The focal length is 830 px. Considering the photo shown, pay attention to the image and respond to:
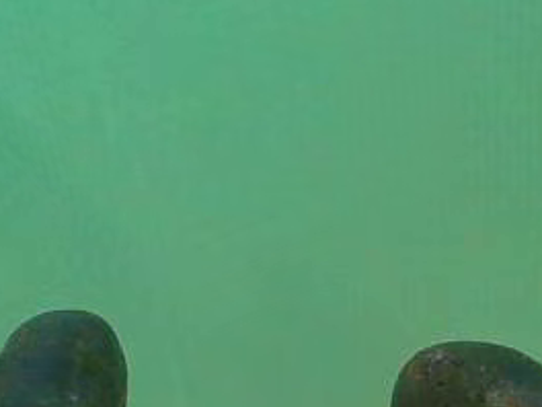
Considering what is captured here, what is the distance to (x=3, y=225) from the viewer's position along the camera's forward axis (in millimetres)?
256

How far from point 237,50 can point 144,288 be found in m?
0.080

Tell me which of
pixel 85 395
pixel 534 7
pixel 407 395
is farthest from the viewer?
pixel 534 7

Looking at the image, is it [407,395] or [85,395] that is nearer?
[85,395]

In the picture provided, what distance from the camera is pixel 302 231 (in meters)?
0.256

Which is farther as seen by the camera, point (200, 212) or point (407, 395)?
point (200, 212)

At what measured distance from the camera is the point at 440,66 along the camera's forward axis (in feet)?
0.784

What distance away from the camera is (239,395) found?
0.905ft

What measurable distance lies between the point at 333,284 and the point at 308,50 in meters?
0.072

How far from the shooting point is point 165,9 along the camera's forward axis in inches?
9.21

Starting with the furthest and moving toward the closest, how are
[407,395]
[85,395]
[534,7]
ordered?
[534,7]
[407,395]
[85,395]

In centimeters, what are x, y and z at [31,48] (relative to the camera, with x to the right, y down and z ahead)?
(-6.9, -4.4, 23.7)

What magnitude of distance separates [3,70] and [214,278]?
89 mm

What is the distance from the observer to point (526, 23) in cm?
23.5

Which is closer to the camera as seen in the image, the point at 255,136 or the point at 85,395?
the point at 85,395

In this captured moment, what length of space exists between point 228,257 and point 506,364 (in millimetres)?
178

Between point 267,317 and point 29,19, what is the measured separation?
115 millimetres

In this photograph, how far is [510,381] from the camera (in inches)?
3.19

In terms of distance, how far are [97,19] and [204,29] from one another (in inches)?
1.18

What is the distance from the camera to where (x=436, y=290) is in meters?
0.262

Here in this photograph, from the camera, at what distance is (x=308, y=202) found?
0.253 metres

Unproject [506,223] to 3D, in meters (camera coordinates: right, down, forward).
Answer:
(0.069, 0.006, 0.255)

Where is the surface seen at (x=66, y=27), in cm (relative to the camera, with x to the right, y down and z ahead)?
(-5.8, -4.9, 23.6)
